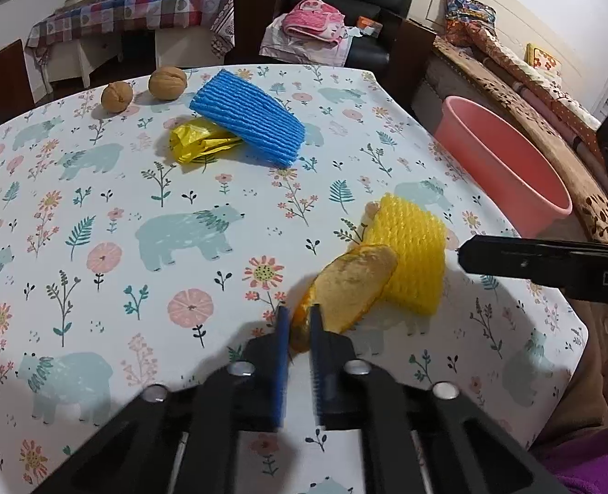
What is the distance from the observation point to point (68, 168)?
16.4 centimetres

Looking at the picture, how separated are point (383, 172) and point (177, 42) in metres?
1.437

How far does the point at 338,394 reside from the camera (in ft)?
0.233

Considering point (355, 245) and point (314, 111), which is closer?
point (355, 245)

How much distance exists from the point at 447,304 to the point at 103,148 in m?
0.284

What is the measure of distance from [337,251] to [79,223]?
0.170m

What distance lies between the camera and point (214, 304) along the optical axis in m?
0.137

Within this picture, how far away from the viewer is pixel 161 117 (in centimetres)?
21.7

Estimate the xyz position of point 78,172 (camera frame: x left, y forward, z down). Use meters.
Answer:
(0.176, 0.164, -0.058)

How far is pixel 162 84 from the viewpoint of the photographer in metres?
0.213

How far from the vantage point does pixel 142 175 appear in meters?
0.175

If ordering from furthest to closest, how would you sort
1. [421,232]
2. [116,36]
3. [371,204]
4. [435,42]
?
[116,36] → [435,42] → [371,204] → [421,232]

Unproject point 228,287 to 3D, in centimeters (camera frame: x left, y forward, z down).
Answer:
(3.9, 14.4, 2.1)

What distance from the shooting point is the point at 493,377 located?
0.447 ft

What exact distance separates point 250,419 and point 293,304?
0.083m

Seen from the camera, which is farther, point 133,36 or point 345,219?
point 133,36

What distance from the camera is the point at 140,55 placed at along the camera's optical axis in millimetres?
1375

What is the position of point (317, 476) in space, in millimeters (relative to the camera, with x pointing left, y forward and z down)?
(-6, 95, 101)

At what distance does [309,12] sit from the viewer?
1004 millimetres

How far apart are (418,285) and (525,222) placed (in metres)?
0.206

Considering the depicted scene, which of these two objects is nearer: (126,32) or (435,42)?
(435,42)

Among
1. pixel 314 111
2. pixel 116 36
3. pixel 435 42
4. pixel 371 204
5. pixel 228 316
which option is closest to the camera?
pixel 228 316

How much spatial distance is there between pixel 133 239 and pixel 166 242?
0.87 inches
